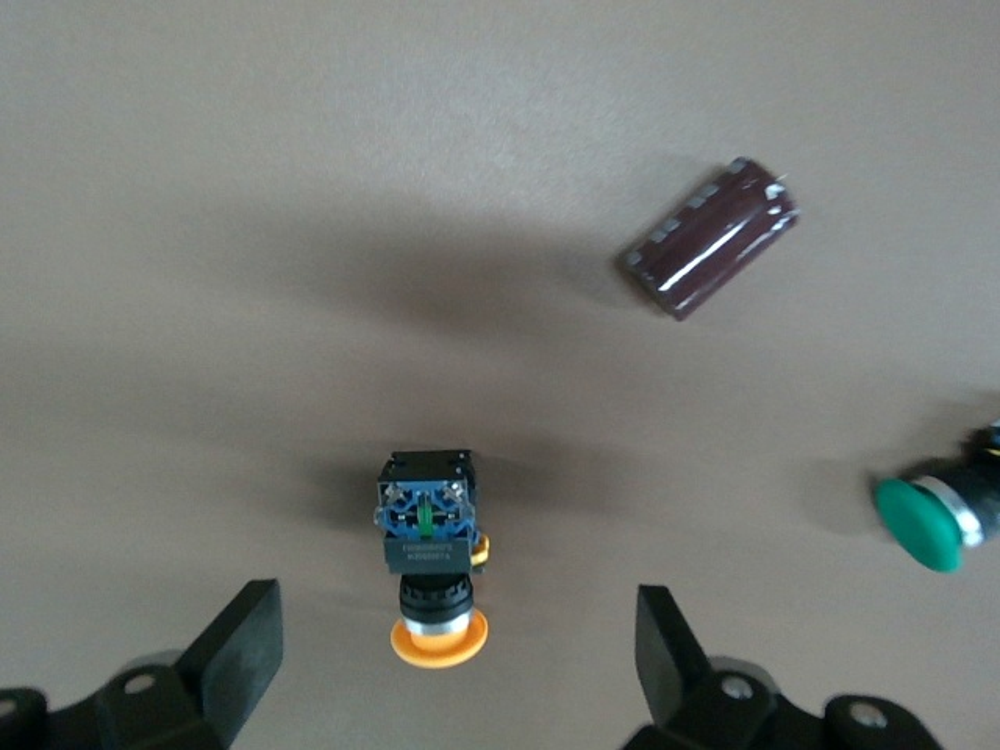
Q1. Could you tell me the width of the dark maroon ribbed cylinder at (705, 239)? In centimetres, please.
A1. 3.0

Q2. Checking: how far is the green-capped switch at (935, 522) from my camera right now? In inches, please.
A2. 8.8

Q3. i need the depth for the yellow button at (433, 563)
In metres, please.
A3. 0.224

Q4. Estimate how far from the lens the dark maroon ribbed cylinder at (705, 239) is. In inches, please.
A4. 7.7

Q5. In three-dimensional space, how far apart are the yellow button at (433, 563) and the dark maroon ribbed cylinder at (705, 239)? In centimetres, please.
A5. 14.9

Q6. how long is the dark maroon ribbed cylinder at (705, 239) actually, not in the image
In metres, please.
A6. 0.054

